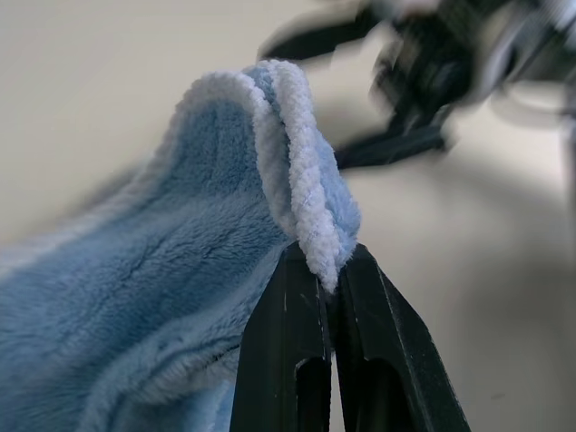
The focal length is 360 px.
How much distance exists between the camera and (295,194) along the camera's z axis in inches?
3.07

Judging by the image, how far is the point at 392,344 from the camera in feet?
0.201

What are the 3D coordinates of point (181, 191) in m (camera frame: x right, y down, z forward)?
(-0.041, -0.010, 0.137)

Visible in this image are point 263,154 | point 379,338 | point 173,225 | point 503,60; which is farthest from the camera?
point 503,60

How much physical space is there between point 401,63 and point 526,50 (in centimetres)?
6.7

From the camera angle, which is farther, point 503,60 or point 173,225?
point 503,60

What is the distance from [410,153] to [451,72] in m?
0.048

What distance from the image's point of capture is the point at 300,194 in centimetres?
7.7

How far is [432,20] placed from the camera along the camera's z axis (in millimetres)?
198

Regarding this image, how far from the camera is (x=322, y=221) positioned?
0.247 feet

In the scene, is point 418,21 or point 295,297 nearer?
point 295,297

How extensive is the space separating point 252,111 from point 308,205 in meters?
0.036

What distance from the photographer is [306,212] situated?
76 millimetres

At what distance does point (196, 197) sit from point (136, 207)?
3.2 cm

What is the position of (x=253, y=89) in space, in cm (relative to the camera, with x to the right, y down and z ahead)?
(-0.9, -3.4, 9.8)

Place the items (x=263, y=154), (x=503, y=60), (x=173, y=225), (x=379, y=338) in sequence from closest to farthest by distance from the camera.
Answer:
(x=379, y=338) < (x=263, y=154) < (x=173, y=225) < (x=503, y=60)

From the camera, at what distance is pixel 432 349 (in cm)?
6.2

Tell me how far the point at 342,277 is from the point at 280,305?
1.4 centimetres

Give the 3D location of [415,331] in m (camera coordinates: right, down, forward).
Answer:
(0.023, 0.021, 0.064)

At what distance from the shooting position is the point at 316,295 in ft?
0.221

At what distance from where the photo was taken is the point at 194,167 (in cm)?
13.3

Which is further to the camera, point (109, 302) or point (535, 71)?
point (535, 71)
